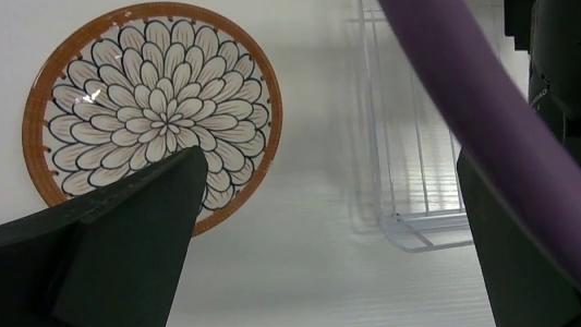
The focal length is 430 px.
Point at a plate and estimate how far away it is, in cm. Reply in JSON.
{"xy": [156, 79], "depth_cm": 38.1}
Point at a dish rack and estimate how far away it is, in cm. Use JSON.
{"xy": [418, 201], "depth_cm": 38.4}
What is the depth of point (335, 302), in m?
0.35
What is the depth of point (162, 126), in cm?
37.1
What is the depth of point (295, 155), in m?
0.38
